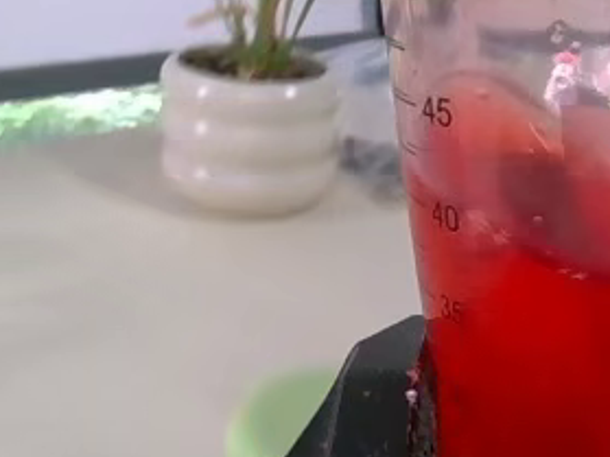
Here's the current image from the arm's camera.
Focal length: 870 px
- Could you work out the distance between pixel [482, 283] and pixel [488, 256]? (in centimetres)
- 0.3 centimeters
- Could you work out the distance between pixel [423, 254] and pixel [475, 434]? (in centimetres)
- 1.9 centimeters
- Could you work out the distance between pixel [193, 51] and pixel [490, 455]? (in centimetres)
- 46.5 centimeters
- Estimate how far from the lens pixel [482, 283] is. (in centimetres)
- 7.7 centimeters
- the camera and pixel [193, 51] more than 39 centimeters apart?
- yes
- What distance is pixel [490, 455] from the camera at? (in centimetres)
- 8.3 centimeters
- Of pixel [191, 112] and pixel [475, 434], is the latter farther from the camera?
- no
